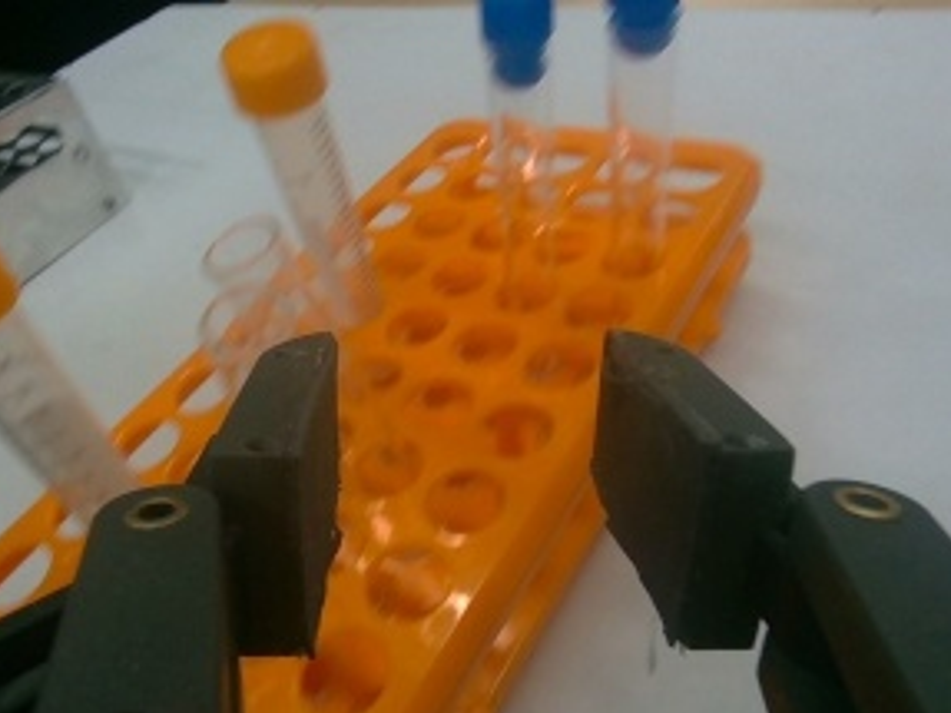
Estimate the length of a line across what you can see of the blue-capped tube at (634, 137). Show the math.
Actual size ≈ 1.3 cm
Edge pixels: (614, 137), (671, 137)
Size in pixels = 671 − 614 = 57 px
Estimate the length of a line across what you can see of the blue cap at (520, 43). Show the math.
Actual size ≈ 1.3 cm
Edge pixels: (485, 43), (548, 43)
Size in pixels = 548 − 485 = 63 px
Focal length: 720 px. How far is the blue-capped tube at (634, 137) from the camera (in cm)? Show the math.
Distance from the camera = focal length × actual size ÷ size in pixels = 720 × 1.3 ÷ 57 = 16.4 cm
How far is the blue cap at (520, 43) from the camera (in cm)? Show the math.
Distance from the camera = focal length × actual size ÷ size in pixels = 720 × 1.3 ÷ 63 = 14.9 cm
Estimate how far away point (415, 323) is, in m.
0.211
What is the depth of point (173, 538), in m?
0.068
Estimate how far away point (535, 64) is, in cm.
15.6
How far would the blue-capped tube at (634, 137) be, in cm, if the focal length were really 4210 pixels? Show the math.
Distance from the camera = focal length × actual size ÷ size in pixels = 4210 × 1.3 ÷ 57 = 96.0 cm
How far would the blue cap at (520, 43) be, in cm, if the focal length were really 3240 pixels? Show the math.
Distance from the camera = focal length × actual size ÷ size in pixels = 3240 × 1.3 ÷ 63 = 66.9 cm
